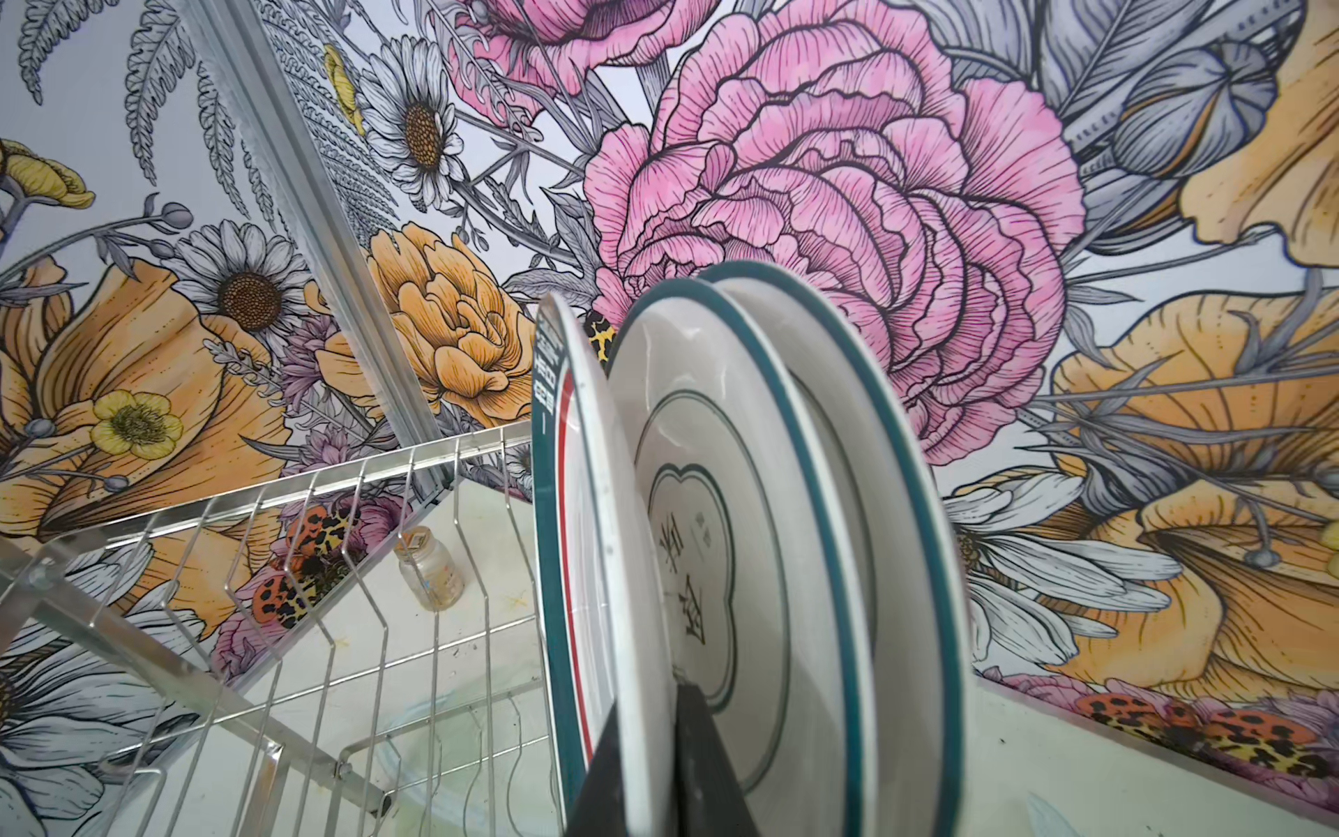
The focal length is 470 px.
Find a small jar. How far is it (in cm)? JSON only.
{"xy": [429, 572], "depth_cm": 49.4}
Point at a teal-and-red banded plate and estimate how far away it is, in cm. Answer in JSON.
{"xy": [574, 545], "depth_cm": 17.9}
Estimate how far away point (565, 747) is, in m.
0.182
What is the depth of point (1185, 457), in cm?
28.6
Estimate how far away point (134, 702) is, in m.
0.442
